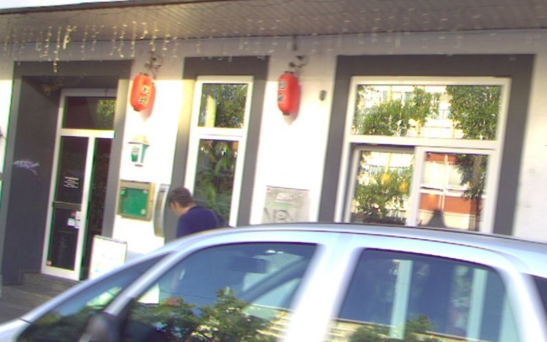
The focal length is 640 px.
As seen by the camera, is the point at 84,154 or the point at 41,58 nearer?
the point at 41,58

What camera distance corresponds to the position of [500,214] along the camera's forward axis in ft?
19.5

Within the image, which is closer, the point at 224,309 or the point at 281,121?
the point at 224,309

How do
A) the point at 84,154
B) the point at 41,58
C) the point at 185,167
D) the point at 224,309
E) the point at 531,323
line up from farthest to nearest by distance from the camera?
1. the point at 84,154
2. the point at 41,58
3. the point at 185,167
4. the point at 224,309
5. the point at 531,323

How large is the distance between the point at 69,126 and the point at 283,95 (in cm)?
550

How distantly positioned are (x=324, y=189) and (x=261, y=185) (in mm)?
891

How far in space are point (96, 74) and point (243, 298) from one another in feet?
20.2

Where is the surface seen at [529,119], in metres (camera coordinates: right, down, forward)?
(2.43, -0.48, 5.93)

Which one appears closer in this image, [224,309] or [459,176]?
[224,309]

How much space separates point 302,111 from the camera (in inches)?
292

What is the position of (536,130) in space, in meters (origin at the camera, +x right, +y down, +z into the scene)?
(2.50, -0.38, 5.92)

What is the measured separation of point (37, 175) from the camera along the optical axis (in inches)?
409

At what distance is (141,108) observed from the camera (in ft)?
27.9

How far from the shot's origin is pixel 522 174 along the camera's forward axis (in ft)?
19.3

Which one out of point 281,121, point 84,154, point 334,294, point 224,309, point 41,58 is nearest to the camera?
point 334,294

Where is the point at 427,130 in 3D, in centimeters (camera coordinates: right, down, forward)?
(227, -58, 936)

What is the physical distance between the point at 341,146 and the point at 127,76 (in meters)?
3.35

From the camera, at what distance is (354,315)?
202cm

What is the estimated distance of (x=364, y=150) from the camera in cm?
706

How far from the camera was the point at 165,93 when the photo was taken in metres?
8.61

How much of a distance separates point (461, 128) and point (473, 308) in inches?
376

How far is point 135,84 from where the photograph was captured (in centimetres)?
847

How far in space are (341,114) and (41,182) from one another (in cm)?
552
